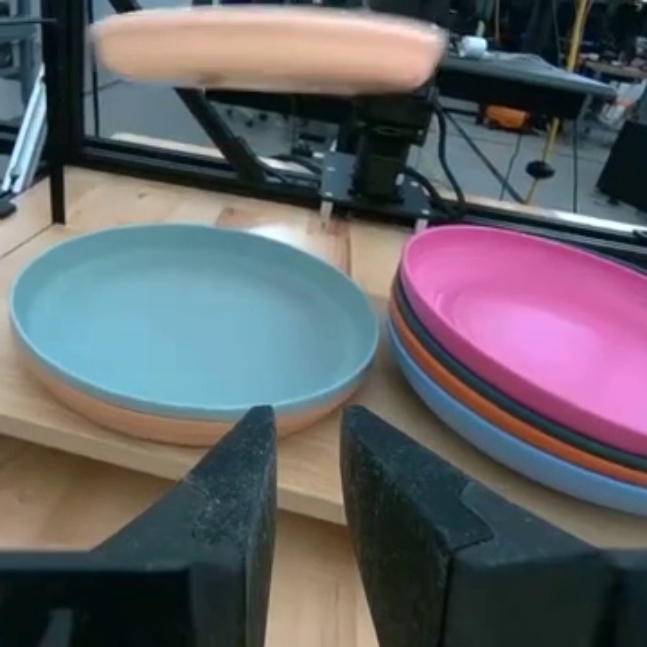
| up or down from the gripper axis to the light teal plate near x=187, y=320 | Down |
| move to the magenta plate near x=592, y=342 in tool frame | 7.0 inches right; 2.7 inches down; 8.2 inches forward |
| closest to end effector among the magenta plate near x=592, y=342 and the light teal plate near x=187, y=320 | The light teal plate |
